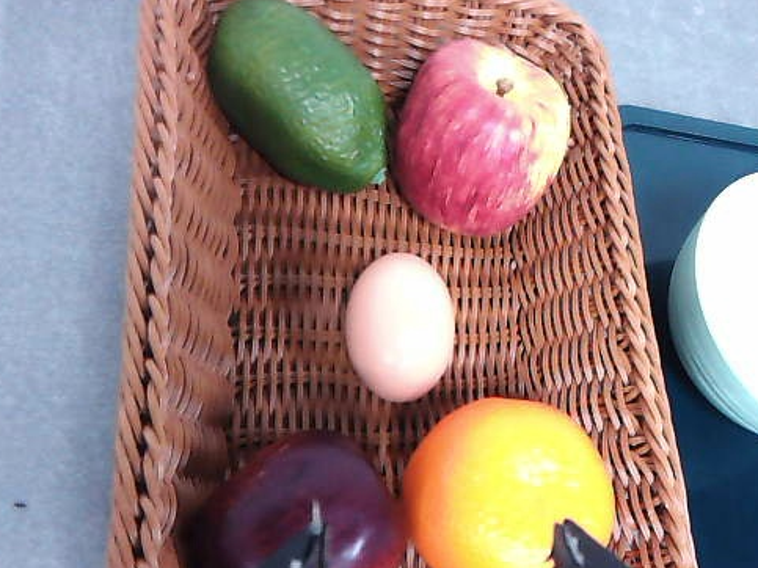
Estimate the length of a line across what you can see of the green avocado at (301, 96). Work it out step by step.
Real size ≈ 5.5 cm
Edges: (253, 146), (349, 49)
Size in pixels = √((349 - 253)² + (146 - 49)²) = 136 px
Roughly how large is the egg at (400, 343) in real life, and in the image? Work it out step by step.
Real size ≈ 5.9 cm
Edges: (400, 253), (400, 400)
Size in pixels = 400 - 253 = 147 px
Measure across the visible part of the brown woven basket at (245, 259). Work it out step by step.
Real size ≈ 19.9 cm
Edges: (124, 332), (645, 287)
Size in pixels = √((645 - 124)² + (332 - 287)²) = 523 px
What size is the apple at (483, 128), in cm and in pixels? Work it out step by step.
Real size ≈ 7.4 cm
Edges: (436, 223), (518, 59)
Size in pixels = √((518 - 436)² + (223 - 59)²) = 183 px
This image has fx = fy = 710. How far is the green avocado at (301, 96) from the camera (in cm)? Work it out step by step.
Depth = focal length × real size / size in pixels = 710 × 5.5 / 136 = 28.7 cm
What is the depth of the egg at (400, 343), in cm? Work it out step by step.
Depth = focal length × real size / size in pixels = 710 × 5.9 / 147 = 28.5 cm
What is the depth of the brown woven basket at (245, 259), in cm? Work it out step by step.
Depth = focal length × real size / size in pixels = 710 × 19.9 / 523 = 27.0 cm
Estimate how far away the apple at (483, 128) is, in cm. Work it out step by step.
Depth = focal length × real size / size in pixels = 710 × 7.4 / 183 = 28.7 cm
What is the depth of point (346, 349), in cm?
30.2
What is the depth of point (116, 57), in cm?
31.8
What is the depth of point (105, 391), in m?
0.275
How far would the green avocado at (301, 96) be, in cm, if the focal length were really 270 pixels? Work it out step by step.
Depth = focal length × real size / size in pixels = 270 × 5.5 / 136 = 10.9 cm
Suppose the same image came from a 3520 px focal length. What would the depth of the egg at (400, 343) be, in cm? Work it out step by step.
Depth = focal length × real size / size in pixels = 3520 × 5.9 / 147 = 141.3 cm
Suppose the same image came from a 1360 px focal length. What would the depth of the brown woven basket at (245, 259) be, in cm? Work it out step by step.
Depth = focal length × real size / size in pixels = 1360 × 19.9 / 523 = 51.7 cm
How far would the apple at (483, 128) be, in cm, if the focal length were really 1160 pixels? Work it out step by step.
Depth = focal length × real size / size in pixels = 1160 × 7.4 / 183 = 46.9 cm
